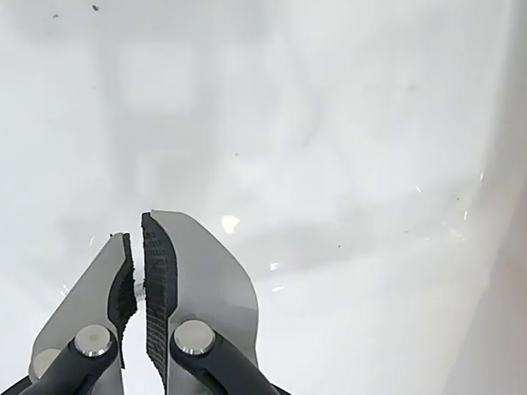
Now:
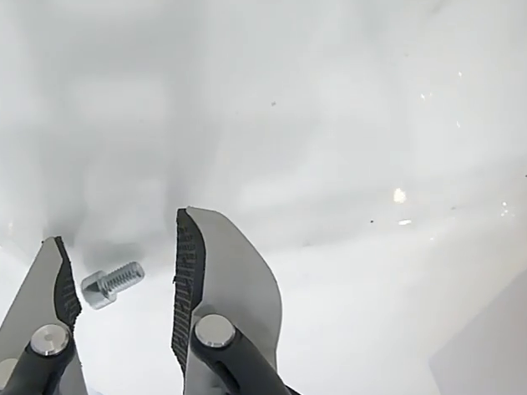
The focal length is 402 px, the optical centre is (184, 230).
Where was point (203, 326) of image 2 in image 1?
[182, 333]
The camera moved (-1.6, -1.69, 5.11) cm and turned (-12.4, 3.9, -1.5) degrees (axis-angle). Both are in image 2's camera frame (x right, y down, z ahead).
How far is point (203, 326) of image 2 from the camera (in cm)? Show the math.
Same point in image 1: (182, 333)
Lens distortion: small
With the camera's turn undone = (182, 333) rotated by (12.4, -3.9, 1.5) degrees = (153, 244)
Disparity in y = 244 - 326 = -82 px
Pixels from centre = 244 - 230 = 14 px
Depth = (focal length · move down - pixels from centre · move ahead) / disparity = (402 · (-1.69) - 14 · 5.11) / (-82) = (-679.38 - 71.54) / (-82) = -750.92 / (-82) = 9.2 cm
